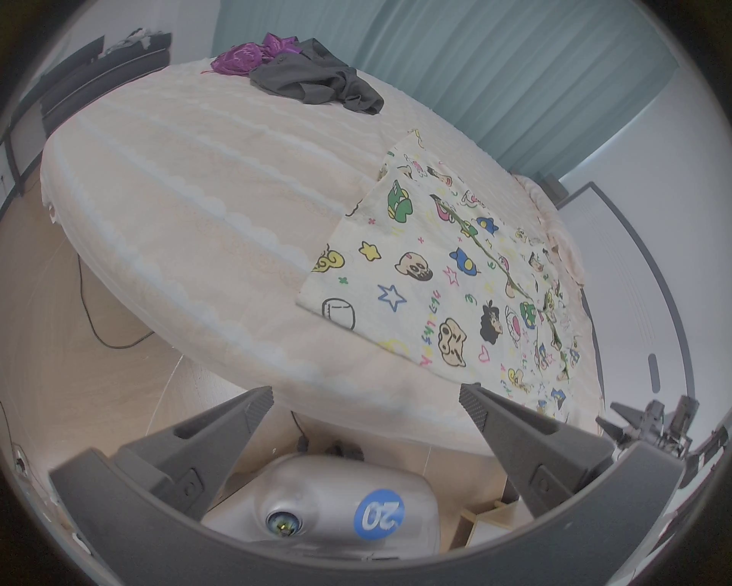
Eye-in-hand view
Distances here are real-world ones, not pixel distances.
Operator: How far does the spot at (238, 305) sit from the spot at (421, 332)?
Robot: 14.9 centimeters.
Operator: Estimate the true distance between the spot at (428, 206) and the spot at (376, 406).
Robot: 22.9 centimeters.
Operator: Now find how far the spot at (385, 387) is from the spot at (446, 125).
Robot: 119.2 centimeters.
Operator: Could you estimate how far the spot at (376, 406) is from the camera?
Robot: 14.7 centimeters.
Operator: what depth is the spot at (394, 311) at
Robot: 16.8 centimeters.
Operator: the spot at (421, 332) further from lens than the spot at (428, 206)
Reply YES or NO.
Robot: NO.
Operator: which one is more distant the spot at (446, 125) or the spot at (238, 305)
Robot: The spot at (446, 125).
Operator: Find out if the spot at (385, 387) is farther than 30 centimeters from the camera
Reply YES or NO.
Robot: NO.
